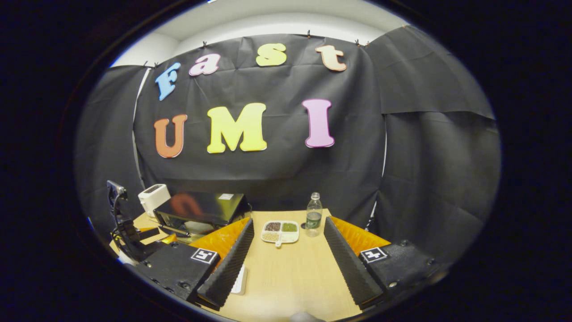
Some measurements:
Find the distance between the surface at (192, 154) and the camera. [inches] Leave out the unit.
28.0
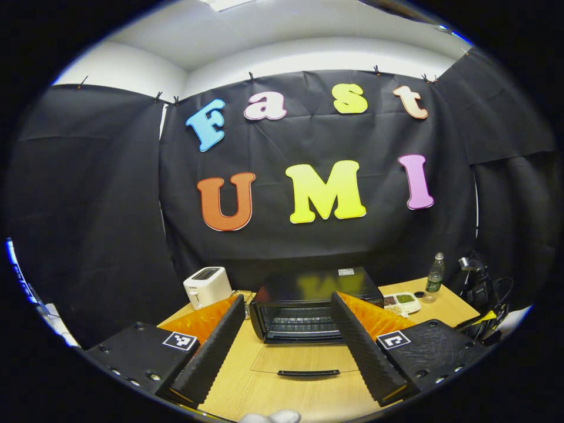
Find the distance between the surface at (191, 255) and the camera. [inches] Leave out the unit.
34.6
